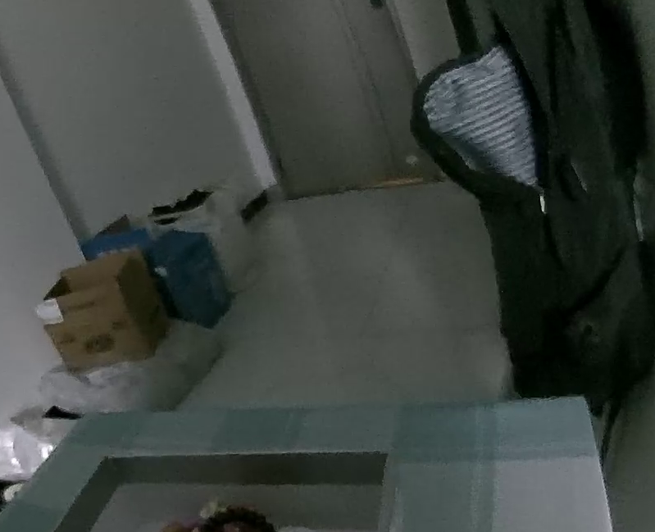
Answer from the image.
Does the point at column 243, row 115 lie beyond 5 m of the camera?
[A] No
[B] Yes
A
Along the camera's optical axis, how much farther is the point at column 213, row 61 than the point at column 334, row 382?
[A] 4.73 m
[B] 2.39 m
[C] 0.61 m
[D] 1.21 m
D
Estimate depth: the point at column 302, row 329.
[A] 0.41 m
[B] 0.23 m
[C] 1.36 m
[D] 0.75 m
C
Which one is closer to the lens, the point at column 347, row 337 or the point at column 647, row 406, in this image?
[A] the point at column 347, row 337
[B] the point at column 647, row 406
B
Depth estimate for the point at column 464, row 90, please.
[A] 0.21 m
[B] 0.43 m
B
